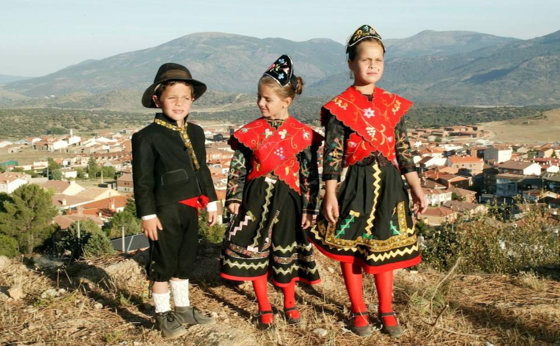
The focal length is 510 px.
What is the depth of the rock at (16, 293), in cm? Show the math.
Endpoints: (13, 286), (19, 299)
True size ≈ 11.8 cm
Size in the image = sqrt((19 - 13)^2 + (299 - 286)^2) = 14 px
Depth = focal length * true size / size in the image = 510 * 11.8 / 14 = 429.9 cm
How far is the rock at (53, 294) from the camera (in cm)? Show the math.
Endpoints: (41, 294), (66, 292)
True size ≈ 19.8 cm
Size in the image = sqrt((66 - 41)^2 + (294 - 292)^2) = 25 px
Depth = focal length * true size / size in the image = 510 * 19.8 / 25 = 403.9 cm
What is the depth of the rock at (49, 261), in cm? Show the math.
Endpoints: (31, 259), (63, 264)
True size ≈ 33.5 cm
Size in the image = sqrt((63 - 31)^2 + (264 - 259)^2) = 32 px
Depth = focal length * true size / size in the image = 510 * 33.5 / 32 = 533.9 cm
